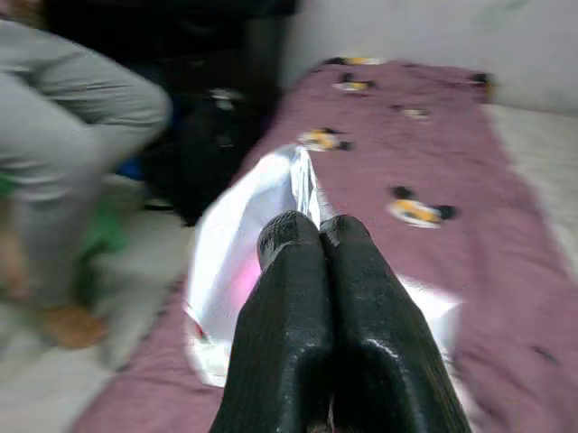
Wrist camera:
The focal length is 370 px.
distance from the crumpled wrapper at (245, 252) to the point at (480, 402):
359 millimeters
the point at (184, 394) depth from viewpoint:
380 millimeters
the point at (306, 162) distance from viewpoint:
124 millimeters
